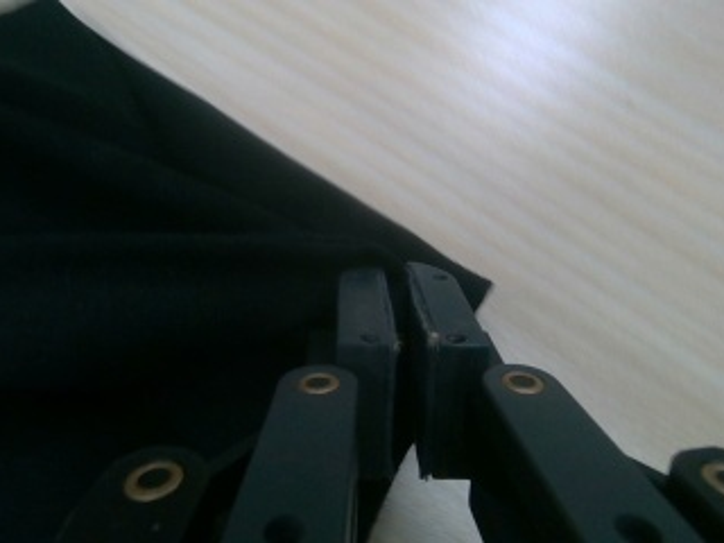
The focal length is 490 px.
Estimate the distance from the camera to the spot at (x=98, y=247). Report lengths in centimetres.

11.1cm

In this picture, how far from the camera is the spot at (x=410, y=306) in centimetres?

9.2cm

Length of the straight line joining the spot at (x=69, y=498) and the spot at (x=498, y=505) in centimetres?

7.8cm

